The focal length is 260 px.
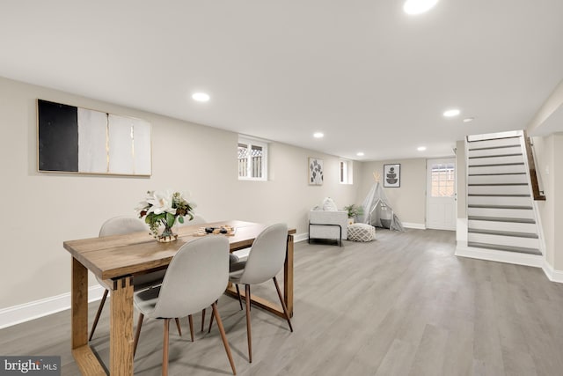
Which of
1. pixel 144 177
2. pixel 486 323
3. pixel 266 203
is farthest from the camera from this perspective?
pixel 266 203

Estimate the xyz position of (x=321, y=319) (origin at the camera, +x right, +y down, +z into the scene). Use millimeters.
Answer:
(356, 1167, 2305)

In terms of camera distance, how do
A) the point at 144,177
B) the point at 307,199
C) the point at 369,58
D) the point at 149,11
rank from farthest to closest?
1. the point at 307,199
2. the point at 144,177
3. the point at 369,58
4. the point at 149,11

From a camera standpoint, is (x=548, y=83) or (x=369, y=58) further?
(x=548, y=83)

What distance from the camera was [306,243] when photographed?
5.50m

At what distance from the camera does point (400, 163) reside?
7.95 metres

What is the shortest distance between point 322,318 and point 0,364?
2323 millimetres

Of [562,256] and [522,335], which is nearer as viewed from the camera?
[522,335]

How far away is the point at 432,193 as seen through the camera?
7484mm

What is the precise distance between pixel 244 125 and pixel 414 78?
2326 millimetres

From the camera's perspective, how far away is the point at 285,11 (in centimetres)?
137

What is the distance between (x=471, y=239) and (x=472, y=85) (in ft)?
11.0

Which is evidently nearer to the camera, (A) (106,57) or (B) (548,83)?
(A) (106,57)

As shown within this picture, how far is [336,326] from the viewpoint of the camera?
219cm

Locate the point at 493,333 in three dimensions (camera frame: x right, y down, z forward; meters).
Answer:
(1.70, 1.17, 2.08)

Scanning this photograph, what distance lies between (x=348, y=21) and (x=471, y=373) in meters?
2.26

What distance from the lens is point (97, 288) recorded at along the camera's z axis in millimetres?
2805

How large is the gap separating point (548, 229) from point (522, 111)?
5.53 feet

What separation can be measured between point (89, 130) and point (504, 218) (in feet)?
20.5

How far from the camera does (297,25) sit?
4.92ft

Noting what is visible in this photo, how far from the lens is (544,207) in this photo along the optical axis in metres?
3.68

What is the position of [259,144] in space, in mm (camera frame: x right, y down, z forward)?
(-408, -817, 4906)

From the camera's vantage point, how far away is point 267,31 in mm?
1556
